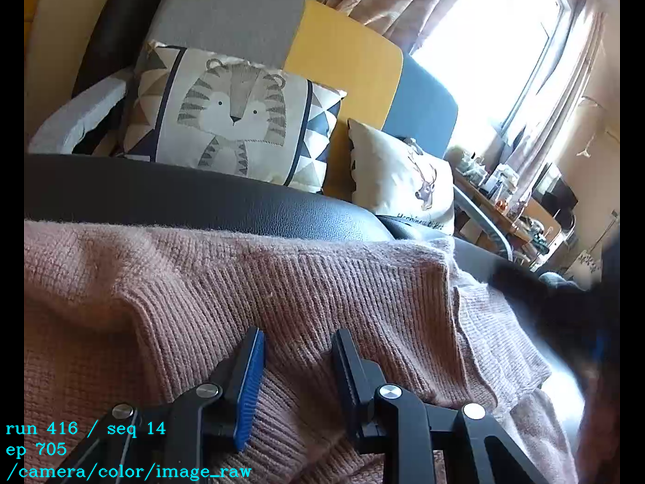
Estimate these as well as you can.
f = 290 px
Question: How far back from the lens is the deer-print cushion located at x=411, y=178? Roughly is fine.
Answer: 846 mm.

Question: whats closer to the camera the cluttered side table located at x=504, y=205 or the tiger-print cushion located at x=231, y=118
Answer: The tiger-print cushion.

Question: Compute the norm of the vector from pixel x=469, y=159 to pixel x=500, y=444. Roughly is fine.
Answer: 1701 mm.

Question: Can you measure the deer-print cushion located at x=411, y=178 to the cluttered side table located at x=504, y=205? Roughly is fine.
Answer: 876 mm.

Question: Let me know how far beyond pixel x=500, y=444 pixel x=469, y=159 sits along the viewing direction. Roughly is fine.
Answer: 1399 mm.

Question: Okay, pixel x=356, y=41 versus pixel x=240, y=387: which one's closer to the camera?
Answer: Pixel x=240, y=387.

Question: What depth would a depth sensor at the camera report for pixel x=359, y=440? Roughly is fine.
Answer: 63 mm.

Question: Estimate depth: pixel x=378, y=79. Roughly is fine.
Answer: 808 mm.

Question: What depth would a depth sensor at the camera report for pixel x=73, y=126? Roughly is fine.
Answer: 251 mm.

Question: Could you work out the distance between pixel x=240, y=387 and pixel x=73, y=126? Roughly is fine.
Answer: 408 mm.

